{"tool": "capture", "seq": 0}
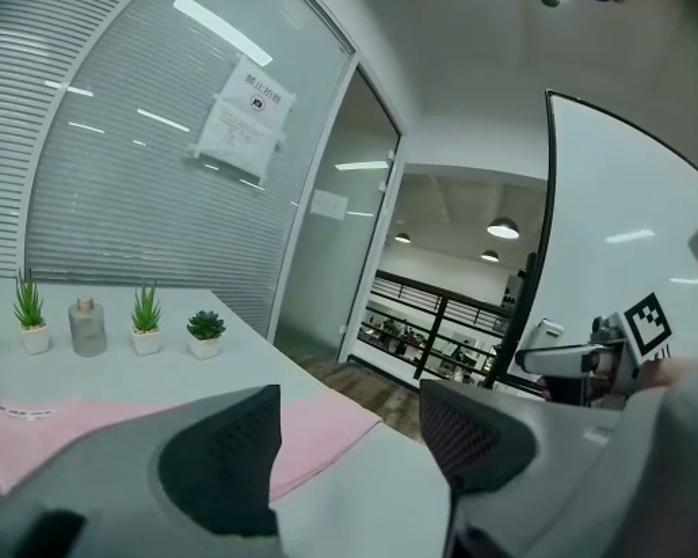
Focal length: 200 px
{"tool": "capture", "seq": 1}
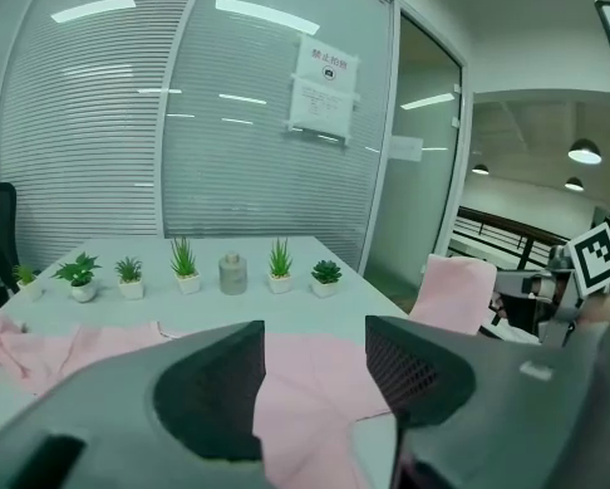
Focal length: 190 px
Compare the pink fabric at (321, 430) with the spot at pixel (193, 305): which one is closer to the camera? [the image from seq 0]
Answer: The pink fabric at (321, 430).
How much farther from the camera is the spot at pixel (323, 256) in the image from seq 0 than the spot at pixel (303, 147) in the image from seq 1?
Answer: 0.66m.
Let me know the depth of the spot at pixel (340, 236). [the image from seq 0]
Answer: 1.56m.
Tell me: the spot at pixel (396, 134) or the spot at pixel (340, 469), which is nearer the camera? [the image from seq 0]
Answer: The spot at pixel (340, 469).
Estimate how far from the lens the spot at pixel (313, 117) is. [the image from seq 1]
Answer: 0.76m.
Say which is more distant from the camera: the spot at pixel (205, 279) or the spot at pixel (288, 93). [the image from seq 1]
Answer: The spot at pixel (288, 93).
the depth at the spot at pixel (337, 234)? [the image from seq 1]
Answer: 1.06m.
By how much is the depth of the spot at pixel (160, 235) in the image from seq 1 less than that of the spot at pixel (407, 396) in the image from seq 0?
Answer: 0.92m.
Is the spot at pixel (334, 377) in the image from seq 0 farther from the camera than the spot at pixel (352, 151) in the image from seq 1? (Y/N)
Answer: Y.
